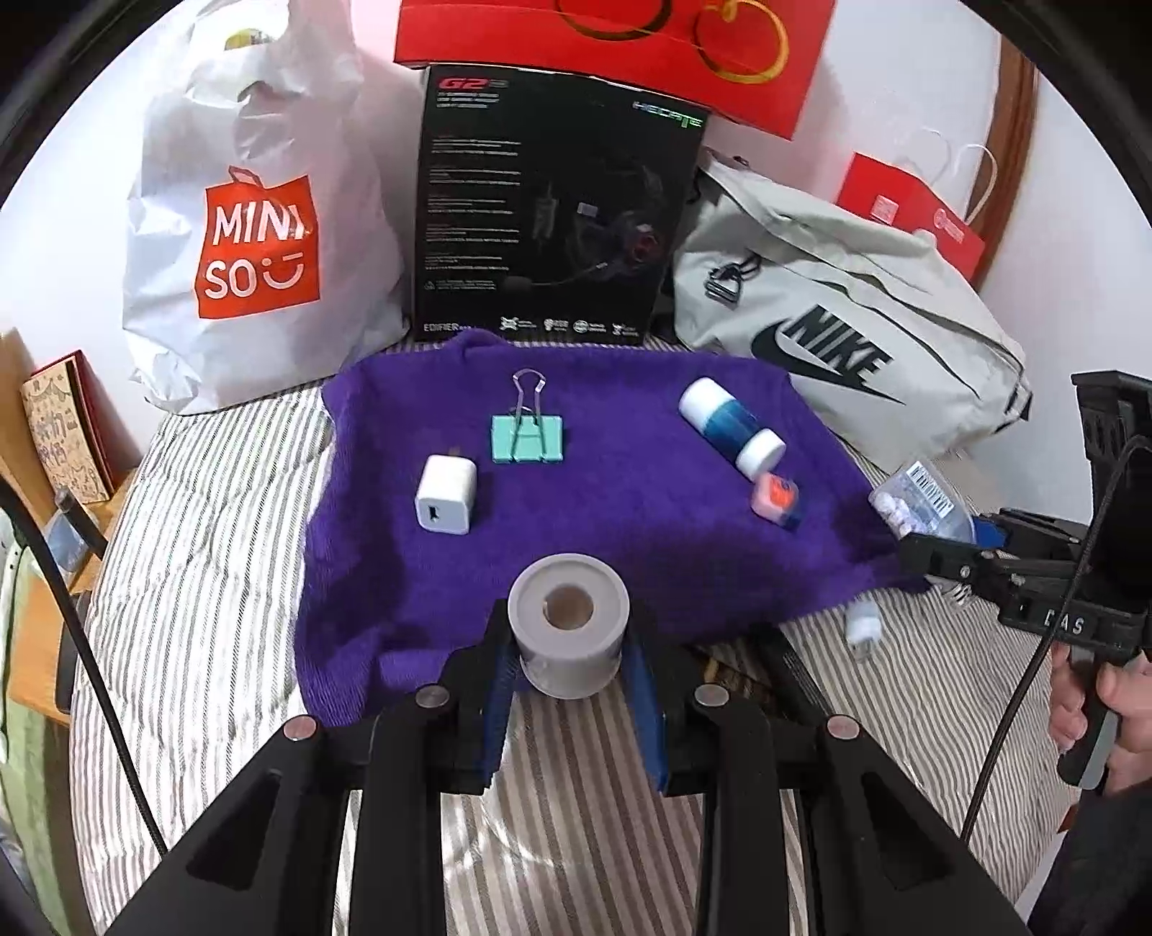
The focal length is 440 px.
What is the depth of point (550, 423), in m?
0.26
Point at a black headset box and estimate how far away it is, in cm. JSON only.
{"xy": [554, 183], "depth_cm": 26.2}
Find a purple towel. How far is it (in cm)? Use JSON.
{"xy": [641, 495], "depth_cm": 26.3}
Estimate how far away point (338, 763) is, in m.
0.06
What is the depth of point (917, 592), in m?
0.25
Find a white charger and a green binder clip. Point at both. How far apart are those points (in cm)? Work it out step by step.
White charger: pixel (446, 495), depth ≈ 20.6 cm
Green binder clip: pixel (533, 437), depth ≈ 26.2 cm
Offset across the image ≈ 5.2 cm
Depth offset = 26.2 - 20.6 = 5.6 cm
Straight-line distance = √(offset across the image² + depth offset²) = √(5.2² + 5.6²) = 7.6 cm
